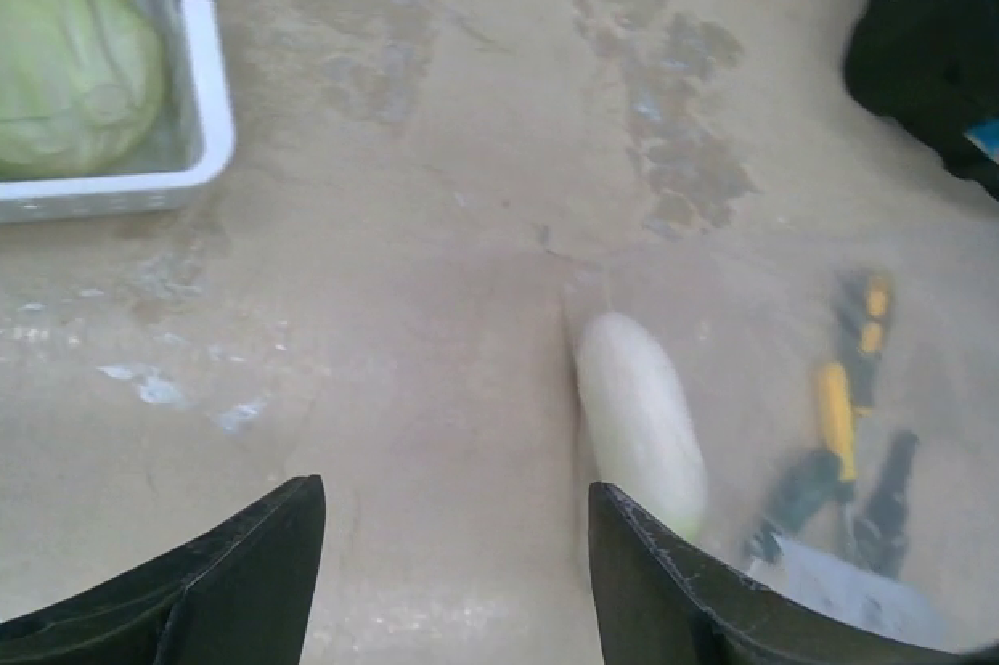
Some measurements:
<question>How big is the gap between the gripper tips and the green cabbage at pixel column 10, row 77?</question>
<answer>7.7 in</answer>
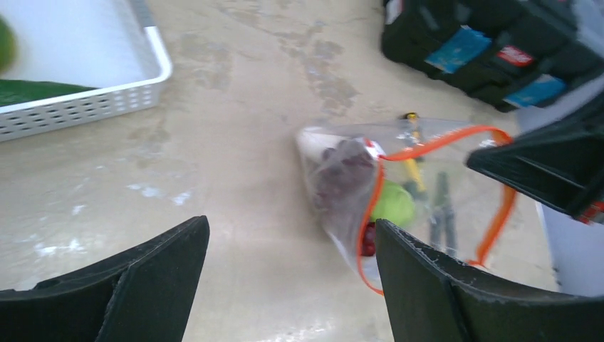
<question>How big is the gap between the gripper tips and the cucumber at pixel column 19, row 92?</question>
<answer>12.7 in</answer>
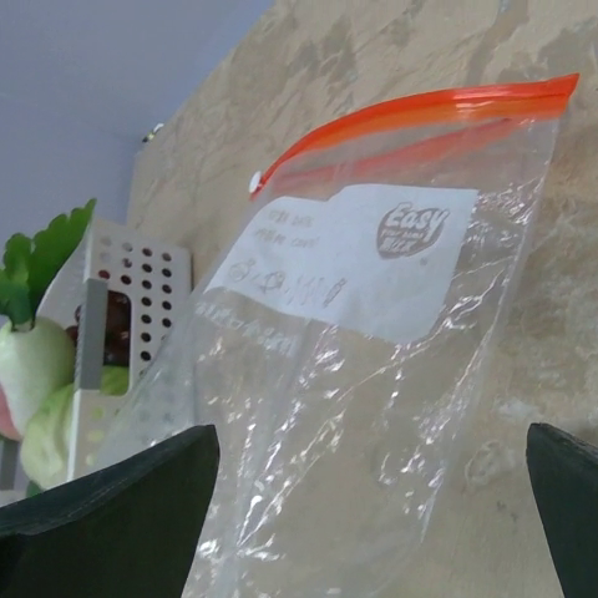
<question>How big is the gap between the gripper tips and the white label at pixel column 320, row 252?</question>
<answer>3.8 in</answer>
